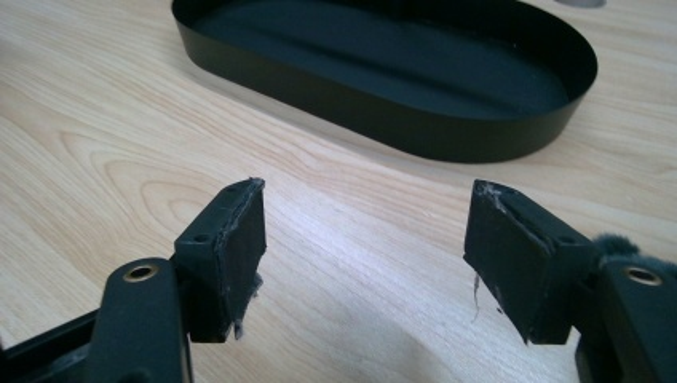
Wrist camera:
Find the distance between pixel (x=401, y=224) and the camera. 6.2 in
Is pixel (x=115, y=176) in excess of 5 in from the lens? Yep
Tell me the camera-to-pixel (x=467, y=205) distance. 6.5 in
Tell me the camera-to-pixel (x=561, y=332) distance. 2.8 in
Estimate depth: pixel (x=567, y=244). 2.6 in
